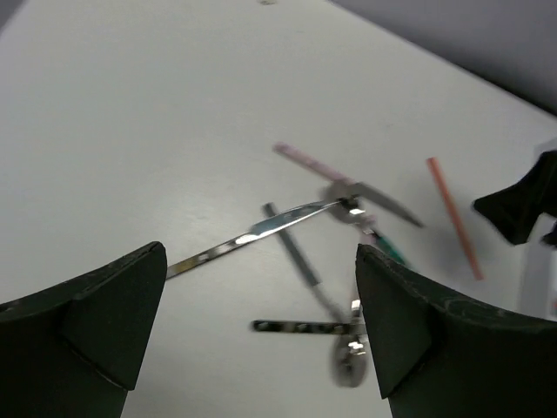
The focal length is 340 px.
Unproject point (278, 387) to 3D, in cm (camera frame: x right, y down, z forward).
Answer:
(0.8, 19.5, 38.0)

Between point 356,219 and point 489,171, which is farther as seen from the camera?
point 489,171

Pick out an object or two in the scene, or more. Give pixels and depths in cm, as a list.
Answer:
- spoon (348, 360): 40.1 cm
- knife (253, 233): 41.6 cm

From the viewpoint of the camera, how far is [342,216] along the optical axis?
0.45 meters

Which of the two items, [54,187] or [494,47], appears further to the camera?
[494,47]

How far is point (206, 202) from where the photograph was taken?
0.41 metres

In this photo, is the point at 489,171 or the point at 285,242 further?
the point at 489,171

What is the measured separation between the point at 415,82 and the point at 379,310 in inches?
20.80

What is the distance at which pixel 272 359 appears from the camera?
38.5 centimetres

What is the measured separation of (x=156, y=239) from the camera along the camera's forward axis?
1.277ft

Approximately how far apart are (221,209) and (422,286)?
339 millimetres

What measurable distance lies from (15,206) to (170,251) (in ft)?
0.56

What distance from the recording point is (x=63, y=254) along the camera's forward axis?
36.3 cm

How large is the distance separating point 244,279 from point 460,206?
33.9 centimetres

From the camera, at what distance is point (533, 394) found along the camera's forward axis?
0.05 meters

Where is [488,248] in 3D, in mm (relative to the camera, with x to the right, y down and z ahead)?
(317, 53, 495)

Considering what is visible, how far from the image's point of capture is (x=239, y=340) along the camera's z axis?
383 millimetres

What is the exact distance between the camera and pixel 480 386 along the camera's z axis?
0.06 metres
